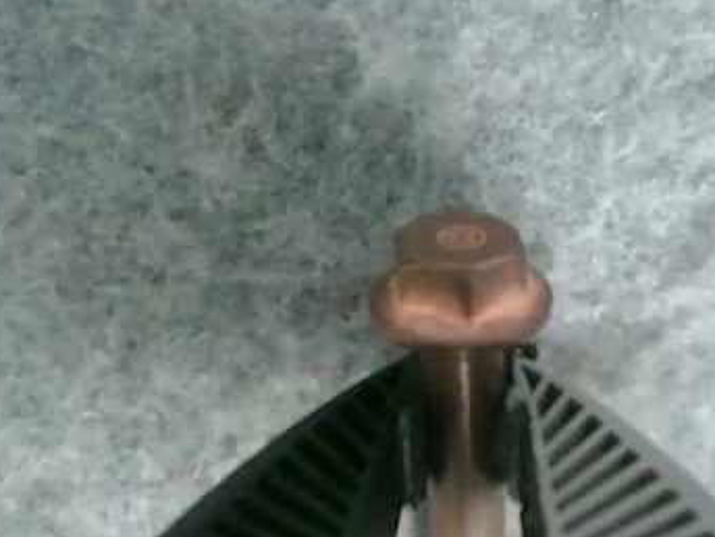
The range from the camera to the copper bolt at 464,292 is 10.2 cm.
distance from the copper bolt at 464,292 to the surface at 294,494 is roughly 2.8 cm
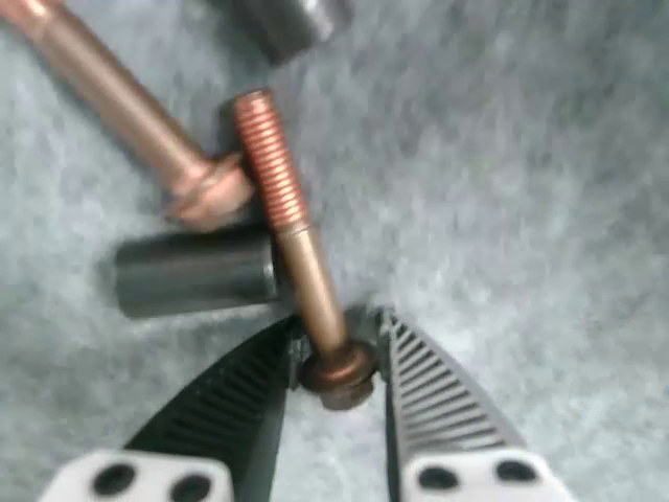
The range from the camera to the desk at 523,157 is 10.5 cm.
distance from the desk at 523,157 to the sleeve at 193,274 is roughly 7.7 cm
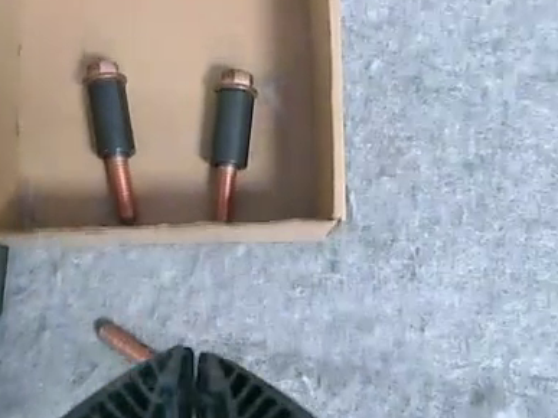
The range from the camera to the surface at 2,312 is 29.3 cm.
distance from the surface at 433,245 to the surface at 555,235 is roughly 5.9 cm
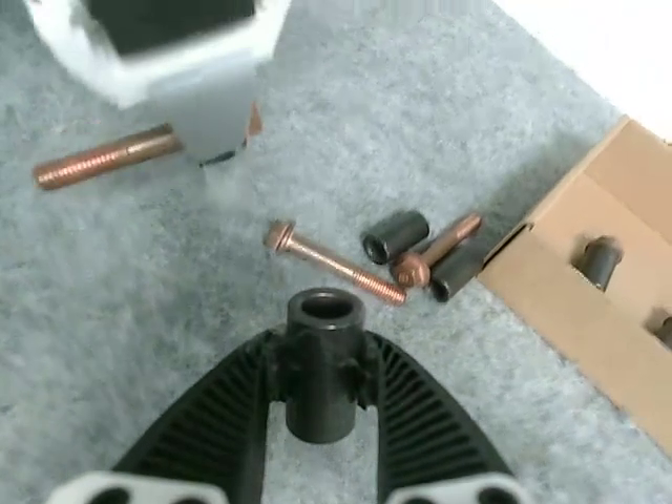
The range from the camera to the surface at 459,47 is 39.2 cm.
distance from the surface at 635,29 to the surface at 460,486 is roughly 43.4 cm
